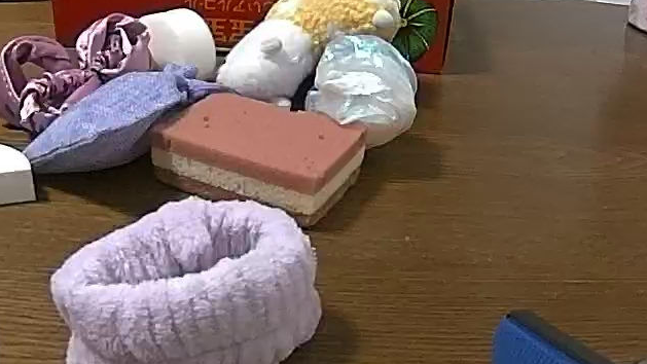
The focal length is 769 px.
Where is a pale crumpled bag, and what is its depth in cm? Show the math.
Location: (364, 88)
Opposite edges: (320, 59), (415, 116)
Apparent size = √((415 - 320)² + (116 - 59)²) = 111 px
Real size ≈ 6.4 cm
Depth = focal length × real size / apparent size = 769 × 6.4 / 111 = 44.3 cm
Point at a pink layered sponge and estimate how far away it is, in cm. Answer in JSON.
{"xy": [258, 155], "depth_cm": 39.3}
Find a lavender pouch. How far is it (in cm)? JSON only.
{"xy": [108, 127], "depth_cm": 38.6}
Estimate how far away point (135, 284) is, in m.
0.261
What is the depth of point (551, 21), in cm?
75.8
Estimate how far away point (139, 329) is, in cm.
25.1
